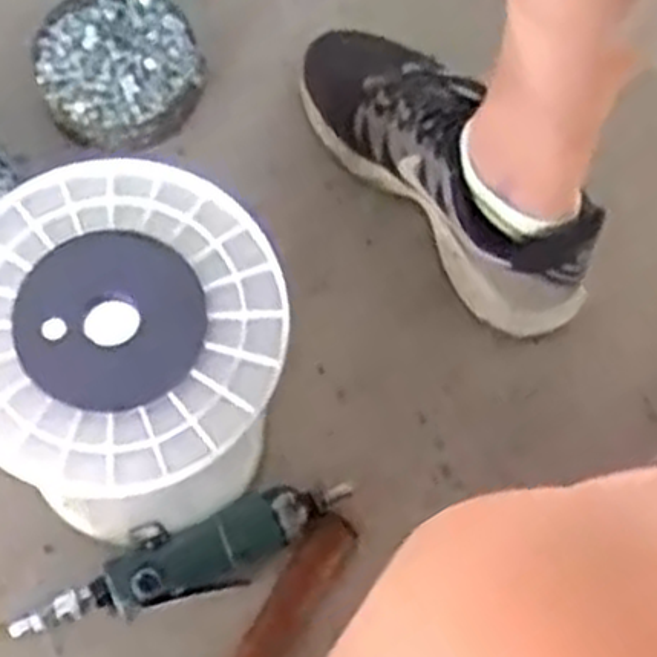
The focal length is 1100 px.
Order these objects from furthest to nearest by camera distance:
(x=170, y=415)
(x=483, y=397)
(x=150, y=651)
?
(x=483, y=397)
(x=150, y=651)
(x=170, y=415)

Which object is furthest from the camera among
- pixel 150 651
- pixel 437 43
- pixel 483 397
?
pixel 437 43

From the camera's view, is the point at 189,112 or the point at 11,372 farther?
the point at 189,112

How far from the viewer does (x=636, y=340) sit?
82.6 centimetres

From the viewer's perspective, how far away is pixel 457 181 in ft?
2.48

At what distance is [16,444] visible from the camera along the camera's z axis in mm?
569

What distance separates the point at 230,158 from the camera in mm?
865

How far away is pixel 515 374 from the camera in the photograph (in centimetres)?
82.1

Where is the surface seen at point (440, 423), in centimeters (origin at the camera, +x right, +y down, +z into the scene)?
(8.0, 6.9, 80.6)

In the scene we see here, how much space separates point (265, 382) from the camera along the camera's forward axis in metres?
0.59

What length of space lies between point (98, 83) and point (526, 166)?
0.34 m

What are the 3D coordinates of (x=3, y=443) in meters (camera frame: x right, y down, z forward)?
(-0.171, 0.061, 0.569)

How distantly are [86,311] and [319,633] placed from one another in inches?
11.16

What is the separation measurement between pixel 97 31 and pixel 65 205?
0.30m

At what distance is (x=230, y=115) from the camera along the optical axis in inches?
34.57

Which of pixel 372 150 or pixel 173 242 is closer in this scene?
pixel 173 242

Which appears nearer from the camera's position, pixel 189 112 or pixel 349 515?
pixel 349 515

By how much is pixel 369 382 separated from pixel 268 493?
0.11 meters

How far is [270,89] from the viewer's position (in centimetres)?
89.3

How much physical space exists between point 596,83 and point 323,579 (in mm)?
360

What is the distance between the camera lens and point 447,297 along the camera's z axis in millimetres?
833

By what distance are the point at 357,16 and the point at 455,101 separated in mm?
179

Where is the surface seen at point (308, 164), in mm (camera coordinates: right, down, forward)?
(-16, -128, 872)
